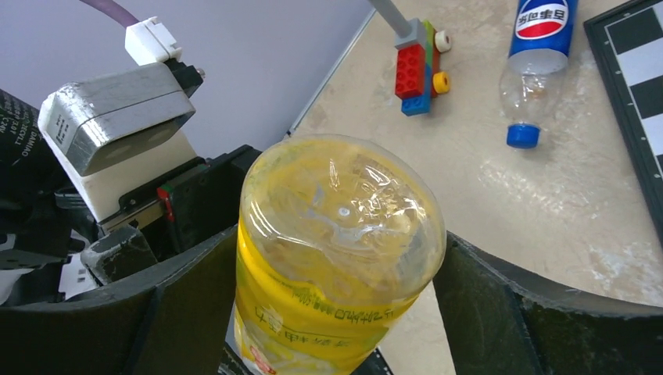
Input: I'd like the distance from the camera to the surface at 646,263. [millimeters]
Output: The surface at 646,263 sits about 295 mm away.
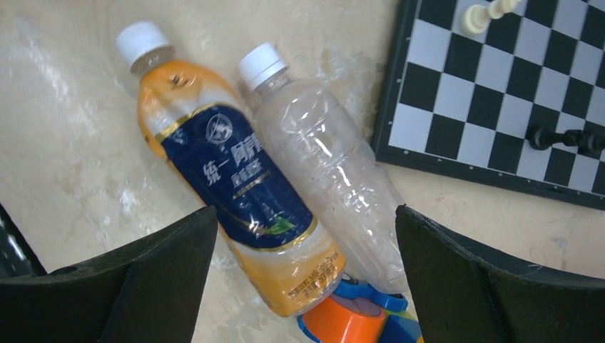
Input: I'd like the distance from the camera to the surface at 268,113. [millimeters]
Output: The surface at 268,113 sits about 208 mm away.
